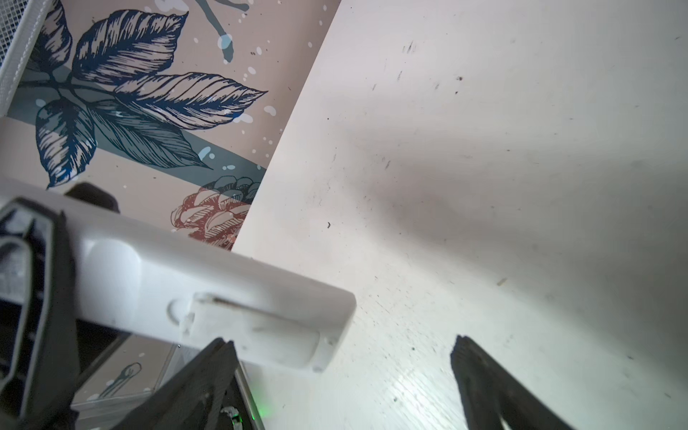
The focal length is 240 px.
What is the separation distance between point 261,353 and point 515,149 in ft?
0.752

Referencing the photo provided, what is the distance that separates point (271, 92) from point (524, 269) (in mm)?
524

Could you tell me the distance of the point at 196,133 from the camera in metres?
0.460

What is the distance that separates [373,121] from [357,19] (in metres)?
0.220

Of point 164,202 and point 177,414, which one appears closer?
point 177,414

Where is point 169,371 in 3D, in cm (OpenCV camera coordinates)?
(-38.8, 33.6, 54.0)

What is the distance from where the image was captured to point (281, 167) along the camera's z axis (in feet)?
1.479

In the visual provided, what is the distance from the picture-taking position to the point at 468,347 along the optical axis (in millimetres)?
85

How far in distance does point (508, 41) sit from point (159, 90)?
0.504 m

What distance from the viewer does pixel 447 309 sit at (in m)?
0.201

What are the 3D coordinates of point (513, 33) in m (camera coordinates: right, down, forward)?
(0.161, -0.157, 0.228)

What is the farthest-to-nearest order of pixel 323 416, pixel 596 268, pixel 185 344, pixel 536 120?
pixel 323 416, pixel 536 120, pixel 596 268, pixel 185 344

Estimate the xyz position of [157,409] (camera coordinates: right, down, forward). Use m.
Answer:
(-0.047, 0.047, 0.061)

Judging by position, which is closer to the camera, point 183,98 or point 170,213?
point 183,98

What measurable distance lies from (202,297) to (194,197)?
0.458m

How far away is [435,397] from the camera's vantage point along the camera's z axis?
189 mm

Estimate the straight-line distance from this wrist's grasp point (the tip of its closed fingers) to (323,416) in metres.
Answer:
0.217

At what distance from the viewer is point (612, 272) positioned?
0.147 meters

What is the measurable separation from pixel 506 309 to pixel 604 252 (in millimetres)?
66

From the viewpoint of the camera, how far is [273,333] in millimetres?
113

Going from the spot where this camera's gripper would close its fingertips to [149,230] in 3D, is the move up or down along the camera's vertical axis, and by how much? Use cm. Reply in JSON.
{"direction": "up", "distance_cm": 4.2}

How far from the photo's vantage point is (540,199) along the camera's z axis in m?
0.180

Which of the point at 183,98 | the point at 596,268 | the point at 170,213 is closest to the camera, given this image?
the point at 596,268

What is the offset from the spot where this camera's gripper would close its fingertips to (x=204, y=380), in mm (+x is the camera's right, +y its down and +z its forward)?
(-43, -1, -18)

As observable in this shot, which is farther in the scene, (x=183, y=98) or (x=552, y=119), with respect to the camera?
(x=183, y=98)

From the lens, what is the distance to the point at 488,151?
0.702 ft

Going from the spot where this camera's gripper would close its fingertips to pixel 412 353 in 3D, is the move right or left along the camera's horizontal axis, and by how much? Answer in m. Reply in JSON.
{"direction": "right", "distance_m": 0.062}
